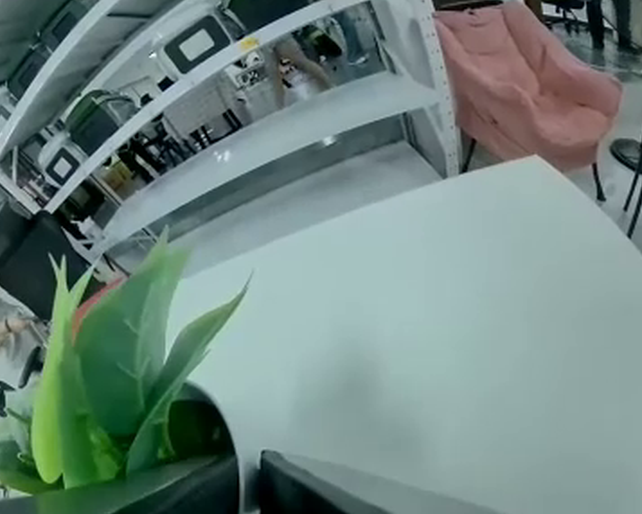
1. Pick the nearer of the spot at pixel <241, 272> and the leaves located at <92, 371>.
The leaves located at <92, 371> is closer.
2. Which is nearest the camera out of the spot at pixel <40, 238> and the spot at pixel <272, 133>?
Pretty sure it's the spot at pixel <40, 238>.
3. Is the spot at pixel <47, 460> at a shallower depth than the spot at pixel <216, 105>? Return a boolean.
true
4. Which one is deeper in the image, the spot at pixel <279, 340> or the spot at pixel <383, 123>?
My answer is the spot at pixel <383, 123>.
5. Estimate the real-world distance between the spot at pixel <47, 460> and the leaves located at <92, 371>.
Roughly 0.050 m.
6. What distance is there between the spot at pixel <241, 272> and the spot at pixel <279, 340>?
It's about 0.131 m.
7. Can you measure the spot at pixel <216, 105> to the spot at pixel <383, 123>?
They're about 1.878 m apart.
